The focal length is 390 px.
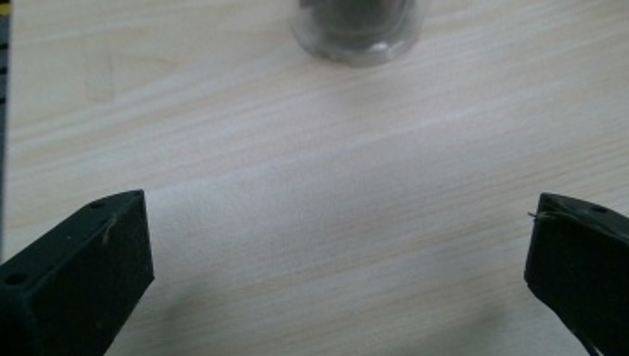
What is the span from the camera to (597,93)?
0.133m

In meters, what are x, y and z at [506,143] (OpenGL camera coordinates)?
(0.061, 0.011, -0.124)

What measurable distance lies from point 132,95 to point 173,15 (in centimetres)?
4.0

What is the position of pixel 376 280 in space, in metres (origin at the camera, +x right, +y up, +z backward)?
(0.017, -0.027, -0.104)

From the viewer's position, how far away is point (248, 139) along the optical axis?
124mm

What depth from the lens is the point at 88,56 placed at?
0.141 m

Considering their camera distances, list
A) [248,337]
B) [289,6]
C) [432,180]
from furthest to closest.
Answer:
1. [289,6]
2. [432,180]
3. [248,337]

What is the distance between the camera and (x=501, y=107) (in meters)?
0.130

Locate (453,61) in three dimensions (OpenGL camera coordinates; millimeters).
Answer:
(49, 42, -140)

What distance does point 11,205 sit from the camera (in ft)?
0.370

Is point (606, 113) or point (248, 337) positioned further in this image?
point (606, 113)

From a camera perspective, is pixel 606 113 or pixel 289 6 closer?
pixel 606 113

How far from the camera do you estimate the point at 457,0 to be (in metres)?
0.154

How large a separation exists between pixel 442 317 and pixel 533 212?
4.2cm

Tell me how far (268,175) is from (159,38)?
0.241 feet

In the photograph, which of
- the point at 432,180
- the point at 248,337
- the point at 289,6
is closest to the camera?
the point at 248,337

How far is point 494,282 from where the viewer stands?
10.4cm

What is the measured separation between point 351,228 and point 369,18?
83mm

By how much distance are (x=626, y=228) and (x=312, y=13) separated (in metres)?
0.121

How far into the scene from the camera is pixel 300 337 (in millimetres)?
97

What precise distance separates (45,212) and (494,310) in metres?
0.129

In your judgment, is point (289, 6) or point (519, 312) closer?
point (519, 312)

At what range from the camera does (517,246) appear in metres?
0.108
